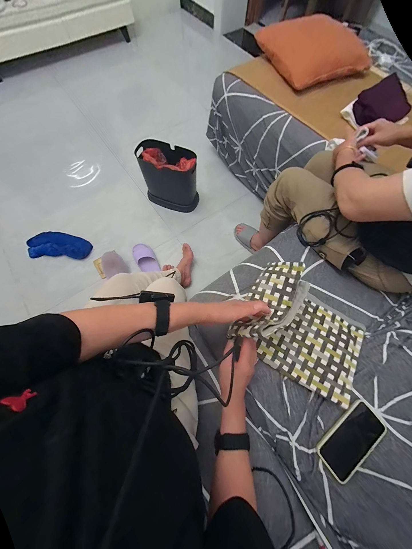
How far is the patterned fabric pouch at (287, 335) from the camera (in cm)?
44.9
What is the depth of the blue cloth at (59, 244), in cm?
104.3
